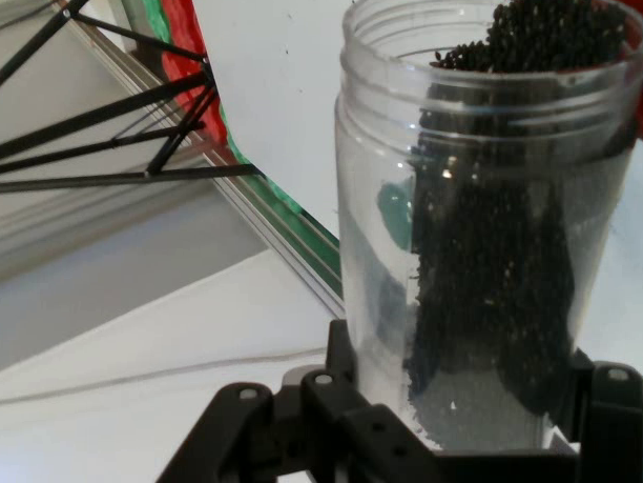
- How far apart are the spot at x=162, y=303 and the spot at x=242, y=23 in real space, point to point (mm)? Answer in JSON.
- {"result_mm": 458}
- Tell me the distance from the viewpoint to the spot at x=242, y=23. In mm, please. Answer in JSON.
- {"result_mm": 650}
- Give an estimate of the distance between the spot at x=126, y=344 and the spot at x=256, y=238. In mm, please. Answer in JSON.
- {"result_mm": 274}
